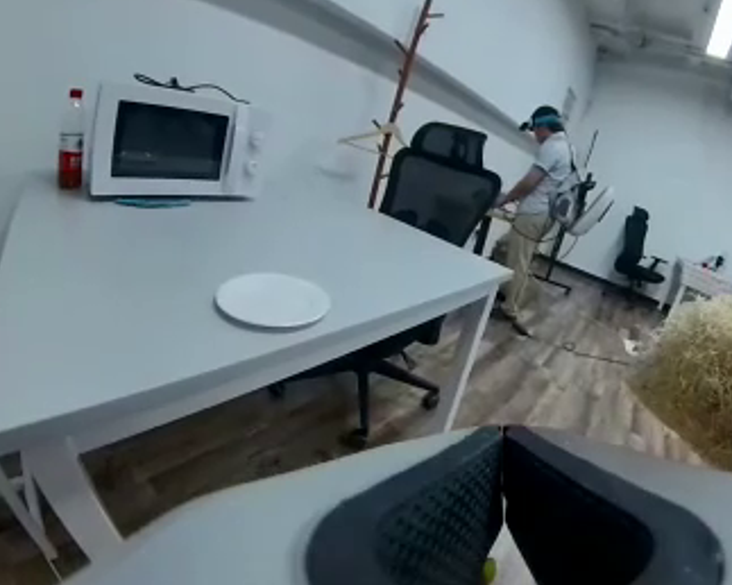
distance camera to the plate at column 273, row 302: 0.495 m
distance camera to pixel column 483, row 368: 1.689 m
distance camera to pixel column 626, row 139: 2.979 m
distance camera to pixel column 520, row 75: 2.110 m
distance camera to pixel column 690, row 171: 2.540 m
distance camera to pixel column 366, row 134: 1.516 m
